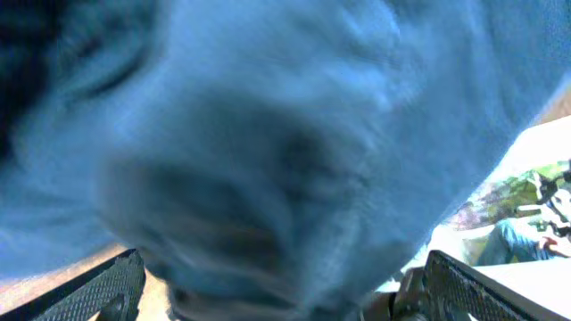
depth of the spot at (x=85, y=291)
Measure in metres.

0.068 m

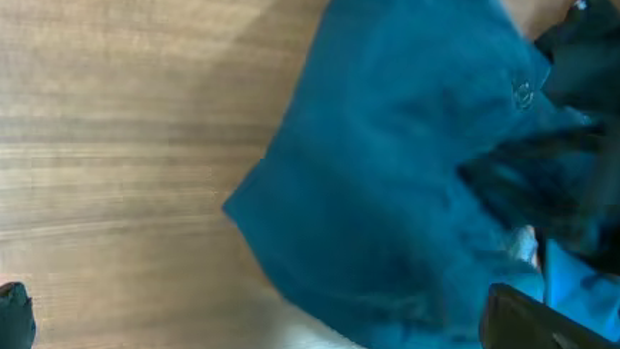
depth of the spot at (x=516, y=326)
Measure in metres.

0.089 m

